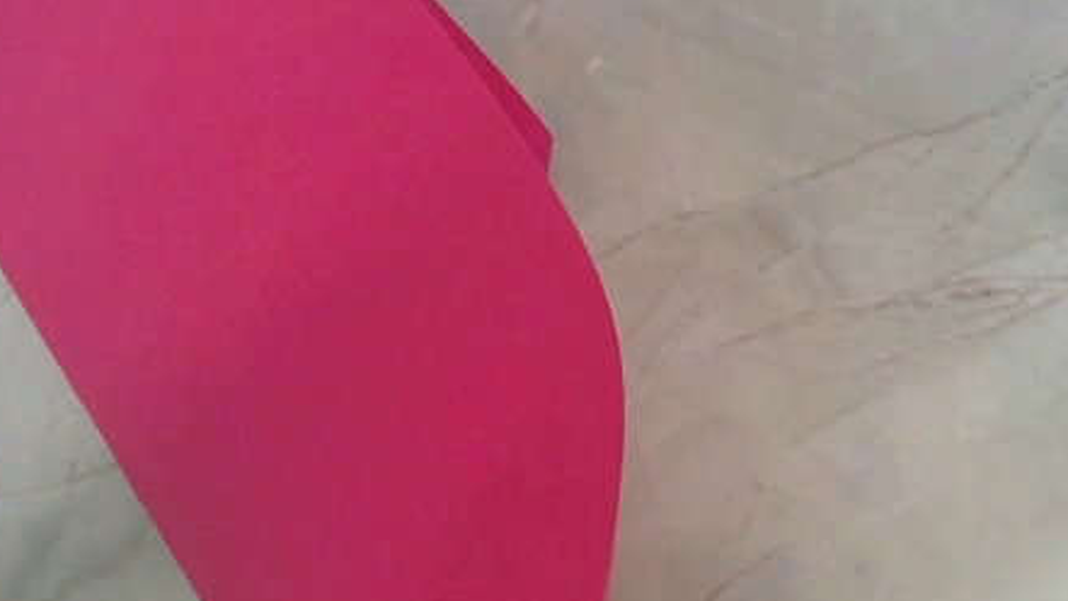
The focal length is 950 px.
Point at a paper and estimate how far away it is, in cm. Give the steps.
Pixel: (267, 207)
Opposite edges: (80, 394), (537, 119)
Size in the image = √((537 − 80)² + (394 − 119)²) = 533 px
Physical size ≈ 9.4 cm
Distance = focal length × physical size ÷ size in the image = 950 × 9.4 ÷ 533 = 16.8 cm
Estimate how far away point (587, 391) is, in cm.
15.5
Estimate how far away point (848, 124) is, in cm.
16.3
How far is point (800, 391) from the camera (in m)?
0.155
